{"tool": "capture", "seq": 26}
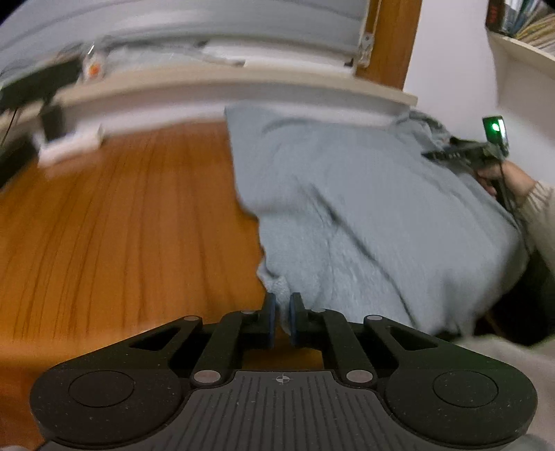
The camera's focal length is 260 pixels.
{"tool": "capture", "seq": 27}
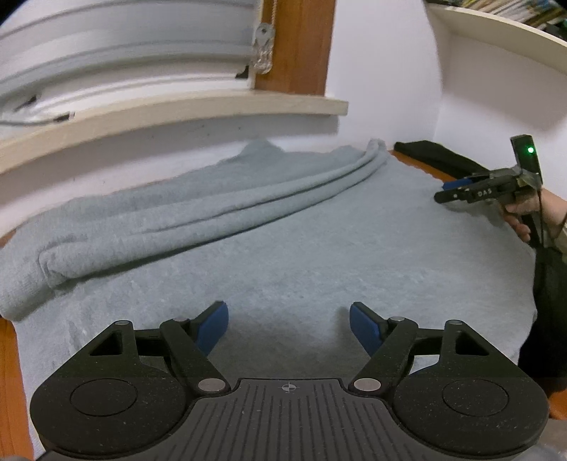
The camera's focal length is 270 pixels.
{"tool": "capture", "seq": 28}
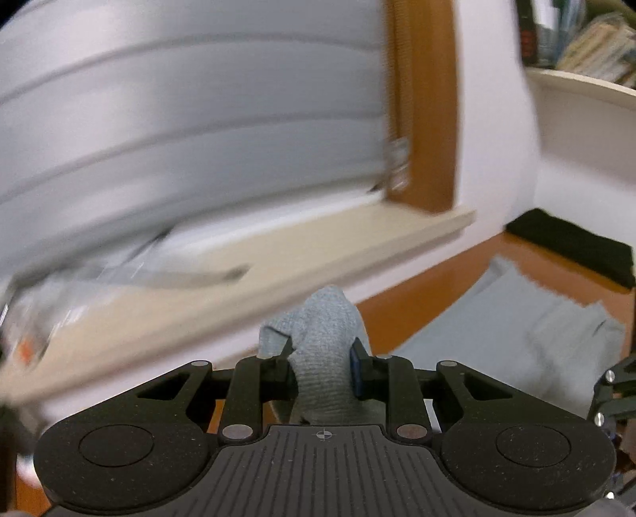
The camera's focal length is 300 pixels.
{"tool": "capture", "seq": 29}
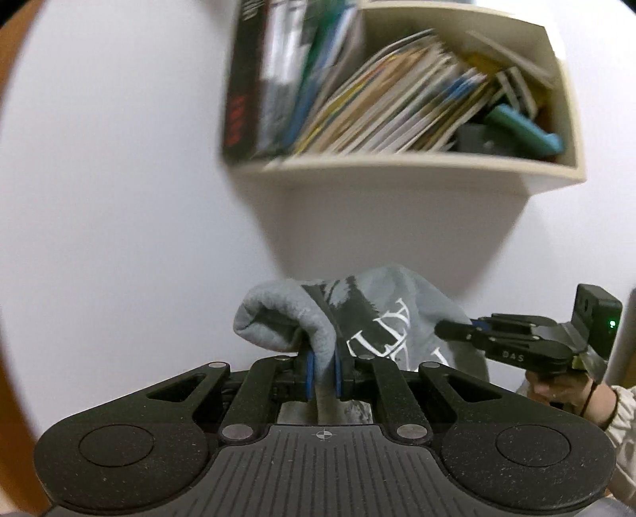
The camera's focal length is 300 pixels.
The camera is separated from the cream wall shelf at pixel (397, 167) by 38.1cm.
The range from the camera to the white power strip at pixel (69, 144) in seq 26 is 29.9cm.
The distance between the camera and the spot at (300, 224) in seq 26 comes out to 23.9cm.
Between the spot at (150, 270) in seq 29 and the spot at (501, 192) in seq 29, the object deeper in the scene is the spot at (501, 192) in seq 29.
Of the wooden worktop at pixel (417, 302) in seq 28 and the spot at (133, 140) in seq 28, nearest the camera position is the spot at (133, 140) in seq 28.
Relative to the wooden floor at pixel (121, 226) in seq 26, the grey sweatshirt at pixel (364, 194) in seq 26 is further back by 9.2cm.
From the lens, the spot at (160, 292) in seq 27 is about 16.0cm away.
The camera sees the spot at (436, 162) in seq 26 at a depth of 43.4cm.
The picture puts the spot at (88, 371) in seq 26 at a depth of 5.0cm.
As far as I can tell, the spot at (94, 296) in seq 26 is 15.4cm from the camera.
